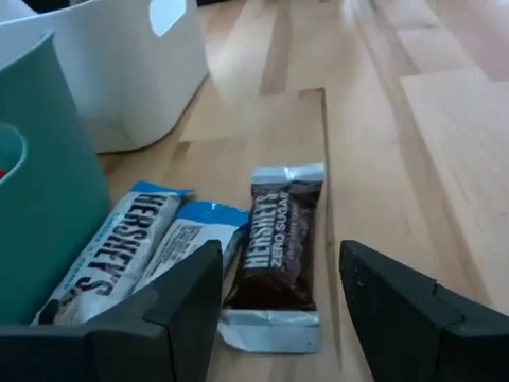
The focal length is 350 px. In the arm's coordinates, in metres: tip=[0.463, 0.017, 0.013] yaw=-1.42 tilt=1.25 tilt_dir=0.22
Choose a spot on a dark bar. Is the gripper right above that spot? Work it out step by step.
Dark bar: pixel (278, 252)
Going straight down, the gripper lands at: (285, 265)
Error right in the image ~ -0.002 m
Error up in the image ~ 0.005 m
Image right, in the arm's axes = (cos(yaw), sin(yaw)) = (cos(-1.42), sin(-1.42)) = (0.150, -0.989)
Image up, in the arm's axes = (-sin(yaw), cos(yaw)) = (0.989, 0.150)
Move = error right * image right + error up * image up = -0.002 * (0.150, -0.989) + 0.005 * (0.989, 0.150) = (0.005, 0.003) m
Target = tip + move = (0.463, 0.017) + (0.005, 0.003) = (0.468, 0.020) m
Distance to move = sqrt(0.005**2 + 0.003**2) = 0.006 m
Lined up (within 0.02 m)? 0.006 < 0.02, so yes
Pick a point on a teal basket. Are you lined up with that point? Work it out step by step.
Teal basket: pixel (4, 212)
Going straight down, the gripper lands at: (285, 265)
Error right in the image ~ -0.082 m
Error up in the image ~ 0.005 m
Image right, in the arm's axes = (cos(yaw), sin(yaw)) = (cos(-1.42), sin(-1.42)) = (0.150, -0.989)
Image up, in the arm's axes = (-sin(yaw), cos(yaw)) = (0.989, 0.150)
Move = error right * image right + error up * image up = -0.082 * (0.150, -0.989) + 0.005 * (0.989, 0.150) = (-0.007, 0.082) m
Target = tip + move = (0.463, 0.017) + (-0.007, 0.082) = (0.456, 0.099) m
Distance to move = sqrt((-0.007)**2 + 0.082**2) = 0.082 m
Lined up (within 0.02 m)? 0.082 >= 0.02, so no
